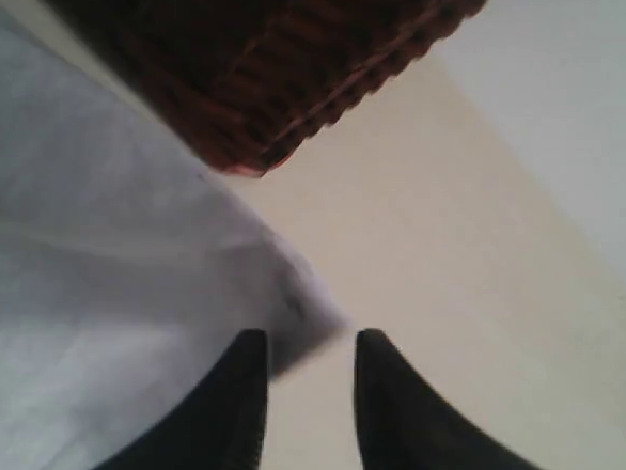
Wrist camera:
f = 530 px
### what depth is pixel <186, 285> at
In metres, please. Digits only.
0.249

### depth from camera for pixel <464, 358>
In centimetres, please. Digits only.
36.9

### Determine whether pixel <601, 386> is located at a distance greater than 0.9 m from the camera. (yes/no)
No.

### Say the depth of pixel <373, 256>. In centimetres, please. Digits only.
34.9

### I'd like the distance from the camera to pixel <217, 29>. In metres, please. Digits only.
0.231

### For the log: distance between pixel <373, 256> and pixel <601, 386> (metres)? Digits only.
0.257

